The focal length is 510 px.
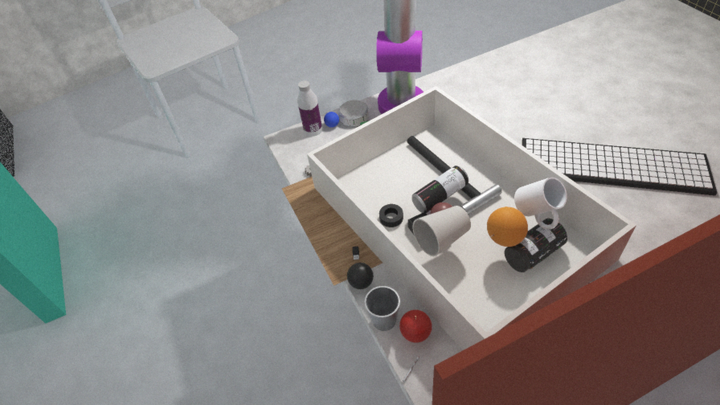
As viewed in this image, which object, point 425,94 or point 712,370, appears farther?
point 712,370

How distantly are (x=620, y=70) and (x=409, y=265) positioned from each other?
3.249 feet

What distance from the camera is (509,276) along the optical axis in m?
1.085

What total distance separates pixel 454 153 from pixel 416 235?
34.1cm

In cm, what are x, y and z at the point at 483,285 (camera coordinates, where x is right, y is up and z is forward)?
(26.0, -17.5, 107.6)

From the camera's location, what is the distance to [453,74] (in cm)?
157.4

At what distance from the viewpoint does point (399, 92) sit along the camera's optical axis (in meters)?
1.405

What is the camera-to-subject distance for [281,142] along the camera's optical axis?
143.5 cm

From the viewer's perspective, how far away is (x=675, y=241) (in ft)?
2.357

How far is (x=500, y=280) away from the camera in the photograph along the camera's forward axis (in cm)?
108.0

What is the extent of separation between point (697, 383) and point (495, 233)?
103.0cm

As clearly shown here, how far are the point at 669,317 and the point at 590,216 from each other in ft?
0.793

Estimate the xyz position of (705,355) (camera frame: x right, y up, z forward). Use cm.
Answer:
(106.0, -46.9, 156.7)

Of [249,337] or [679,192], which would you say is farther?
[249,337]

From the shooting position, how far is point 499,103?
146.5 cm

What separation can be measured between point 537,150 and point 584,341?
622mm

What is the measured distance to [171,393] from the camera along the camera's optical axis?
167.4cm

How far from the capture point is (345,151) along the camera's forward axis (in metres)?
1.279

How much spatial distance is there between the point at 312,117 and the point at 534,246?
67.7cm

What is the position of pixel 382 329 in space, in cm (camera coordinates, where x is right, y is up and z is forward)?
(4.6, -25.3, 102.2)

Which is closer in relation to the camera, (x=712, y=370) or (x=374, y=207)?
(x=374, y=207)
